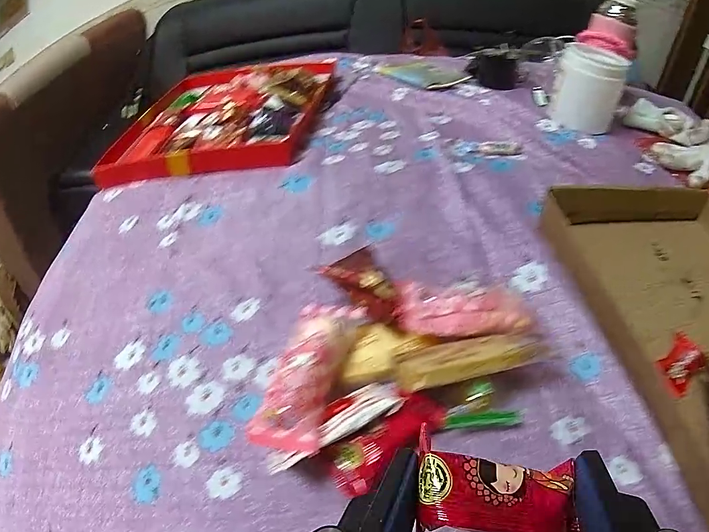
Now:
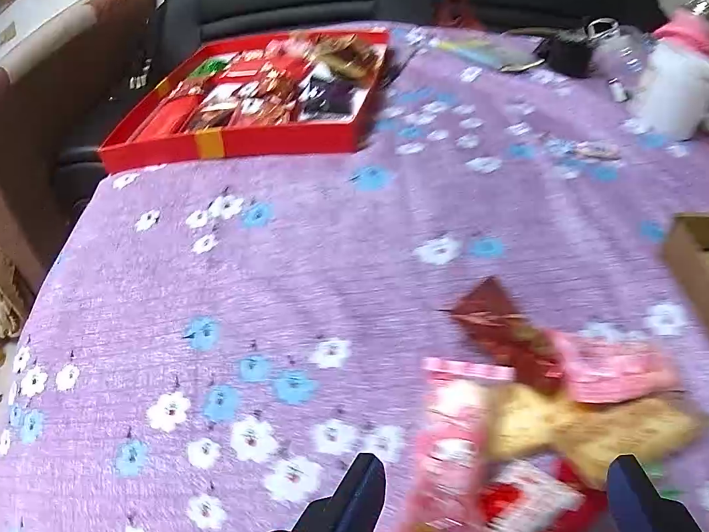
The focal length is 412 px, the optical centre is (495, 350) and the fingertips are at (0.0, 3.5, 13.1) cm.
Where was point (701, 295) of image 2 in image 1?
[569, 257]
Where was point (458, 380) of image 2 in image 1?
[318, 319]
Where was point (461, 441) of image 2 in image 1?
[307, 354]
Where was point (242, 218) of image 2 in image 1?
[199, 219]
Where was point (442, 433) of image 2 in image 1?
[296, 351]
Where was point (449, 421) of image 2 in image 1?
[302, 343]
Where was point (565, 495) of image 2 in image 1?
[389, 399]
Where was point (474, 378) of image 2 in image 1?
[331, 317]
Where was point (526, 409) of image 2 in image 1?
[376, 343]
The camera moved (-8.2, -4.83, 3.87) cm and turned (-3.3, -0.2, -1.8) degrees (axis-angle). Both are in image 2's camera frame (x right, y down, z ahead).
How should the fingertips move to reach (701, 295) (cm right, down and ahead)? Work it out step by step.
Match in image 1: (569, 257)
Lens distortion: too large to triangulate
Depth by eye ≈ 25.3 cm
Right of the camera ≈ 14.0 cm
Down from the camera ≈ -3.7 cm
From the fingertips = (right, down, depth) - fingertips = (14.0, -3.7, 25.3) - (0.0, 3.5, 13.1) = (14.0, -7.2, 12.2) cm
Between the fingers? no
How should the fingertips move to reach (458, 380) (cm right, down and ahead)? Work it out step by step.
Match in image 1: (318, 319)
Lens distortion: too large to triangulate
Depth by eye ≈ 17.9 cm
Right of the camera = (x - centre x) × depth / focal length = (458 - 495) × 17.9 / 412 = -1.6 cm
Down from the camera = (y - centre y) × depth / focal length = (380 - 350) × 17.9 / 412 = 1.3 cm
From the fingertips = (right, down, depth) - fingertips = (-1.6, 1.3, 17.9) - (0.0, 3.5, 13.1) = (-1.6, -2.2, 4.8) cm
Between the fingers? no
